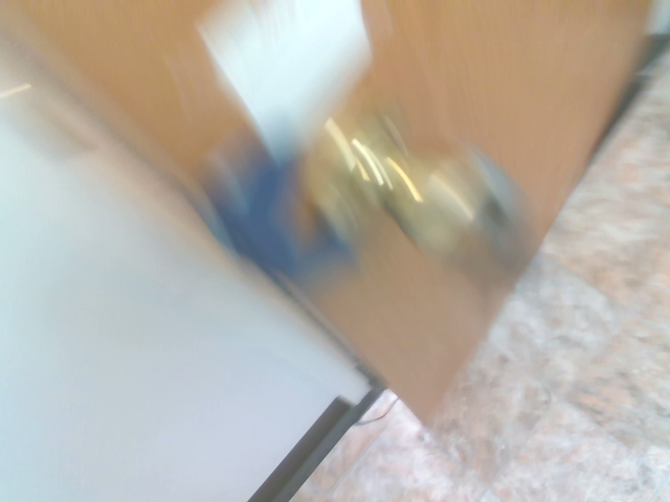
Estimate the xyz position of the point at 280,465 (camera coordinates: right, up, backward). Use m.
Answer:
(-0.099, -0.390, -1.124)

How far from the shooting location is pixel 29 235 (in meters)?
0.511

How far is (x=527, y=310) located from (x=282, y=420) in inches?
19.70

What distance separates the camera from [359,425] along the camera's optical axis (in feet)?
3.887

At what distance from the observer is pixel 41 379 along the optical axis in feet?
1.973

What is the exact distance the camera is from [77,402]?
652 mm

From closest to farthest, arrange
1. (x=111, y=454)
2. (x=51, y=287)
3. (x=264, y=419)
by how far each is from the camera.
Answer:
(x=51, y=287) < (x=111, y=454) < (x=264, y=419)

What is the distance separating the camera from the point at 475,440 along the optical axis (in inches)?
44.68

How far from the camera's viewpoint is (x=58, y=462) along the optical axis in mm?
680

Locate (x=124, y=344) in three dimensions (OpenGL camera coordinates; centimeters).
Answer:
(-21.7, -10.2, -65.3)

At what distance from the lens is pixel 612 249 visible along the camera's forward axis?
1193 millimetres

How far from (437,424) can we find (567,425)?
22.4cm

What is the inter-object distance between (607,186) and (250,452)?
821 millimetres

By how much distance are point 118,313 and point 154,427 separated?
21.3cm

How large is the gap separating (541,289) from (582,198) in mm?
199

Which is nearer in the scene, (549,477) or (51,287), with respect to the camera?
(51,287)

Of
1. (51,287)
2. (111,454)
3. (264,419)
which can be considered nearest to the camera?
(51,287)

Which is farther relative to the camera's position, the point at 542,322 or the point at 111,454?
the point at 542,322

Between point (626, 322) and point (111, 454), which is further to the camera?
point (626, 322)

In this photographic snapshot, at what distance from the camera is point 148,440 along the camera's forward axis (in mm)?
777

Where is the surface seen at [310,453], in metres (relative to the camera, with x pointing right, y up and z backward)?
(-0.048, -0.383, -1.169)

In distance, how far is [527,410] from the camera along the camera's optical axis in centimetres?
113.4

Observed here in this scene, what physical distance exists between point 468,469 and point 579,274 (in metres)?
0.411
